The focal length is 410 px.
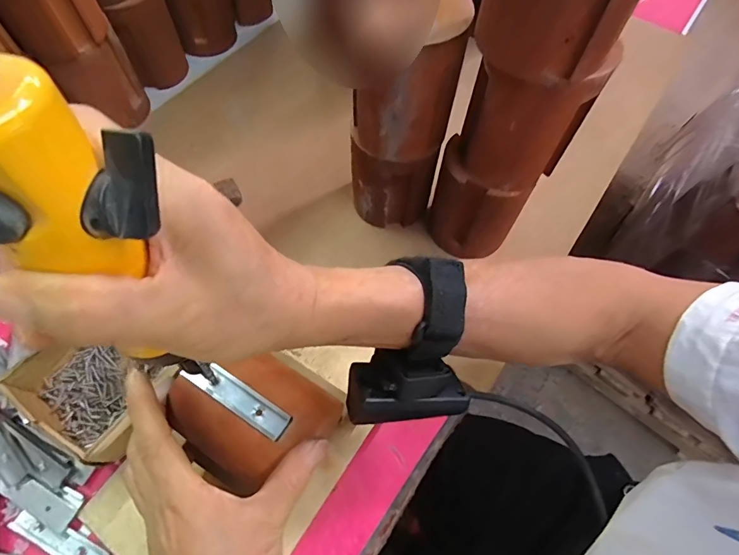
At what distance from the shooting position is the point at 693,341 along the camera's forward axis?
214 mm

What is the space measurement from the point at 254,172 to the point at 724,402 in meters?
0.444

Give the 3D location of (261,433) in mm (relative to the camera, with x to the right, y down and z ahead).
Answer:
(-68, 98, 258)

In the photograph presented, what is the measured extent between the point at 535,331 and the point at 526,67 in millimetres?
147

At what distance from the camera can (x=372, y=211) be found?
15.84 inches

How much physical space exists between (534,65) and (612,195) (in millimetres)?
1362

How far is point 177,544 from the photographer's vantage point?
0.701ft

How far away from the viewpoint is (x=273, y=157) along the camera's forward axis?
0.473 m

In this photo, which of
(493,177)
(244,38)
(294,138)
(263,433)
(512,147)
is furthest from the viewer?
(244,38)

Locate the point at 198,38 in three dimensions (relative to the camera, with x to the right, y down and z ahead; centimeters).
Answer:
(-21.5, -30.0, 51.5)

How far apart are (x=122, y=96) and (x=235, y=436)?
1.297ft

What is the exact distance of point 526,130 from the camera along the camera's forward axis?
27.0 cm

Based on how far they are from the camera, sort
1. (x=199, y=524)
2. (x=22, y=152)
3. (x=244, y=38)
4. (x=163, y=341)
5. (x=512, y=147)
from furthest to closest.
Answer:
(x=244, y=38) > (x=512, y=147) > (x=199, y=524) > (x=163, y=341) > (x=22, y=152)

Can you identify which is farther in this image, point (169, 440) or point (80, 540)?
point (80, 540)

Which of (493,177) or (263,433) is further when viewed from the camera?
(493,177)

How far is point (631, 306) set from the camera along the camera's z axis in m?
0.243

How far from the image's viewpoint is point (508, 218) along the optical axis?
36.4 cm

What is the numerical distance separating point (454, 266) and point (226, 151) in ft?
1.177

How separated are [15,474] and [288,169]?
0.358 metres

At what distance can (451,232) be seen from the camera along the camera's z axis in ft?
1.316

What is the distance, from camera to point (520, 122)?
26.6cm

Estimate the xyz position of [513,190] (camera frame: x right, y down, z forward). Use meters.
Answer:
(0.113, -0.068, 0.321)

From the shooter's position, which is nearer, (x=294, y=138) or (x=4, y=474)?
(x=4, y=474)
